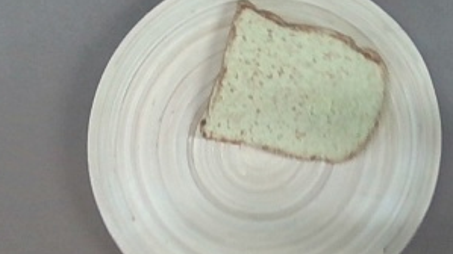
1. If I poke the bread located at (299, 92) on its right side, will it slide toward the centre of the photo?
Yes
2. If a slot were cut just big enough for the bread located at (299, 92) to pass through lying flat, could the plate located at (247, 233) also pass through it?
No
